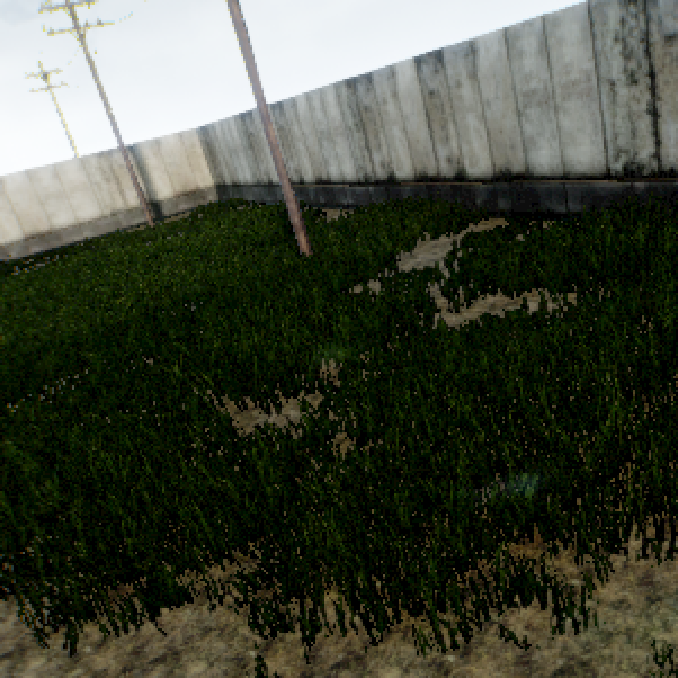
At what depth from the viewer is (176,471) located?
7186 millimetres

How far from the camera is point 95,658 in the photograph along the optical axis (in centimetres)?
526

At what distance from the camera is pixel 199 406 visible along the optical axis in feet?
29.6

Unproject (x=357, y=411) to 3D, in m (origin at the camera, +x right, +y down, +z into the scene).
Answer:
(0.20, 0.74, 7.20)

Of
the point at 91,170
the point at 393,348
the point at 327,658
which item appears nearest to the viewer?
the point at 327,658

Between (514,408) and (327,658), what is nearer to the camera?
(327,658)

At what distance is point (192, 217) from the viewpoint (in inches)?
1355

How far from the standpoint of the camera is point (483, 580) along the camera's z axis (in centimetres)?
440

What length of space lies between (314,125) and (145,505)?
19777 millimetres

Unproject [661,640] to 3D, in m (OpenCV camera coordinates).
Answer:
(1.77, 1.66, 3.66)

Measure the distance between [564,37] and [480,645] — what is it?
1194 centimetres

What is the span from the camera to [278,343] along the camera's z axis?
34.1ft

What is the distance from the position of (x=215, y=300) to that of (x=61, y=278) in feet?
37.5

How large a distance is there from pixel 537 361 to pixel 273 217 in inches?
698

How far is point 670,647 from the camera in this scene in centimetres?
378

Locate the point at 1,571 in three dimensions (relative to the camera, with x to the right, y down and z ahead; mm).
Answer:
(-2899, 2032, 6418)

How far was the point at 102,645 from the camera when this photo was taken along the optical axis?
5394mm

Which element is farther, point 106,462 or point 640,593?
point 106,462

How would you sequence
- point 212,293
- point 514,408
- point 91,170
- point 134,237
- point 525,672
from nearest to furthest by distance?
1. point 525,672
2. point 514,408
3. point 212,293
4. point 134,237
5. point 91,170

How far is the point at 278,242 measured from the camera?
21413mm

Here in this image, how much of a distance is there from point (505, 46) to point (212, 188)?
26.8 metres

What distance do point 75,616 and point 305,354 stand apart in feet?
16.4

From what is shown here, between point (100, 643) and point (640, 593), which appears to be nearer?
point (640, 593)
